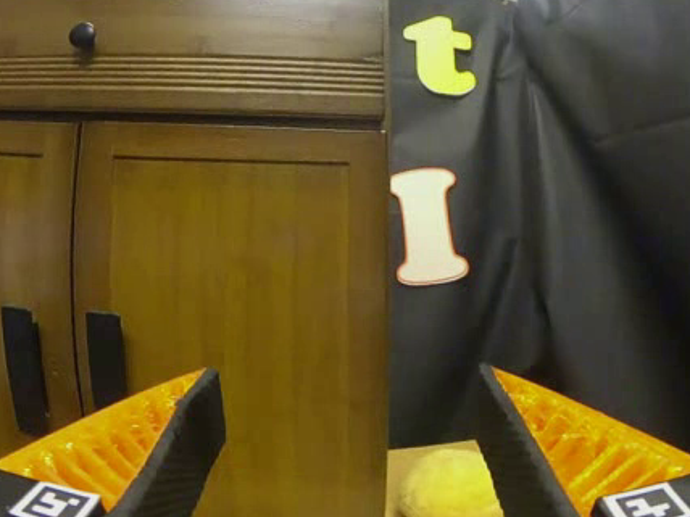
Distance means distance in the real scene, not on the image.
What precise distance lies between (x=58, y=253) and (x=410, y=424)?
39.64 inches

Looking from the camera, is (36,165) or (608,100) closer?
(36,165)

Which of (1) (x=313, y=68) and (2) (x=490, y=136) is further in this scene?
(2) (x=490, y=136)

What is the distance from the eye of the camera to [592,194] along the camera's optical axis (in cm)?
100.4

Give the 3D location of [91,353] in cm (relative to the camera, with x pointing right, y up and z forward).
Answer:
(-22.3, -10.6, 41.8)

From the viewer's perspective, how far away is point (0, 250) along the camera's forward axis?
41.0 centimetres

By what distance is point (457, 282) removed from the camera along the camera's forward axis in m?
1.192

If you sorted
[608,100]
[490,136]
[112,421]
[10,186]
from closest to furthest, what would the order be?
[112,421], [10,186], [608,100], [490,136]

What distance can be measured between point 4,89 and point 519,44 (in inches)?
47.21

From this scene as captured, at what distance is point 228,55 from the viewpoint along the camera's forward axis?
417mm

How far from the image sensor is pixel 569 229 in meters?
1.035

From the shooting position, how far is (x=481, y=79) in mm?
1206

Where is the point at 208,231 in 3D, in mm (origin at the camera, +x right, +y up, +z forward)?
(-116, 24, 430)

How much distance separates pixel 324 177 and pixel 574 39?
87.0 cm

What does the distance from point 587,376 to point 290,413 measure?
0.722 m

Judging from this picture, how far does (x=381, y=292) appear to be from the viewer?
45.4cm

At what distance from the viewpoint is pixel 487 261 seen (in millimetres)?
1205

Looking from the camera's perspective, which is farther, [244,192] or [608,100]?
[608,100]

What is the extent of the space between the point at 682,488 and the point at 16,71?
54.4cm

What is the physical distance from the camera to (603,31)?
860mm

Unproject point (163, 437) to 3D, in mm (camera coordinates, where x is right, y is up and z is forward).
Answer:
(-44, -52, 117)

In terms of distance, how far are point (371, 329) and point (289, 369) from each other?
0.274 ft

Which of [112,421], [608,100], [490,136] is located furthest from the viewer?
[490,136]
